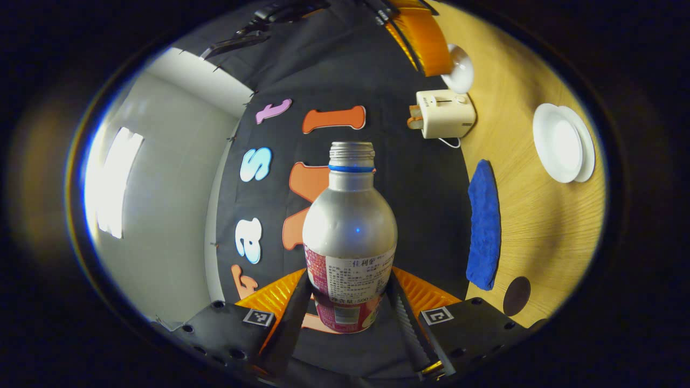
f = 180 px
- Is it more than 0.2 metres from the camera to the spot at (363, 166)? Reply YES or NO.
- NO
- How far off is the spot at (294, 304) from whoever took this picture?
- 0.082 metres
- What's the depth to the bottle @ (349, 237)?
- 0.086 metres
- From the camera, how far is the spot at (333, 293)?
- 0.098 metres
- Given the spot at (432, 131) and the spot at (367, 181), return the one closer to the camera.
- The spot at (367, 181)
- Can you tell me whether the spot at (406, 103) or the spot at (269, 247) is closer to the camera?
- The spot at (406, 103)
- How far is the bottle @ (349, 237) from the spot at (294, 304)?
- 0.060 metres
